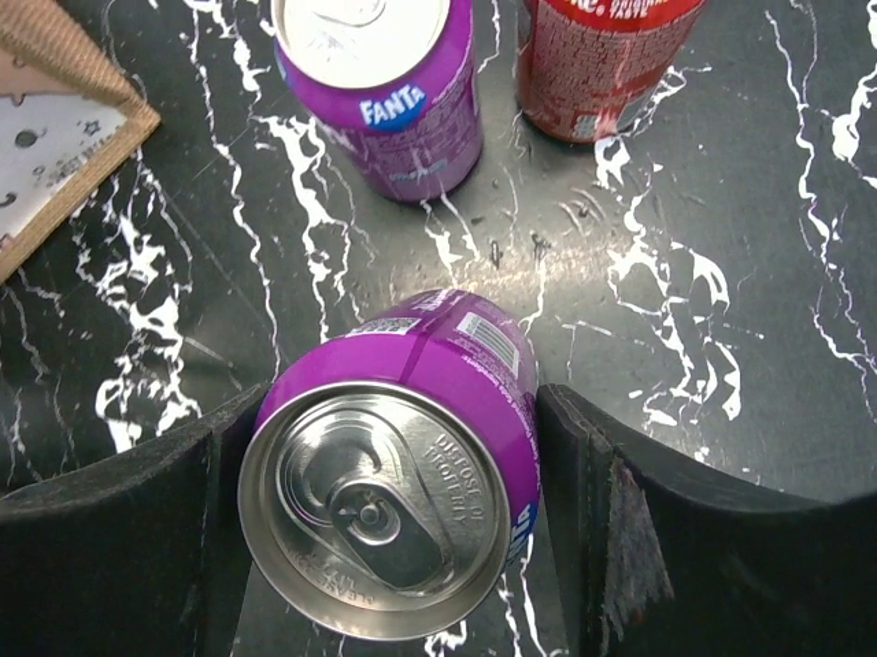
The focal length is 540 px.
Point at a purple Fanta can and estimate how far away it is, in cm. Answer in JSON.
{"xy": [388, 489], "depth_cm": 9.9}
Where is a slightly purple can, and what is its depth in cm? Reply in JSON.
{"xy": [446, 348], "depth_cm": 10.9}
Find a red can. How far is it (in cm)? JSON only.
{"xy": [595, 58], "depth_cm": 17.8}
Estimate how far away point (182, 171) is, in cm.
28.5
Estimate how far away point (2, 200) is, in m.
0.27
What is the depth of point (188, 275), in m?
0.28
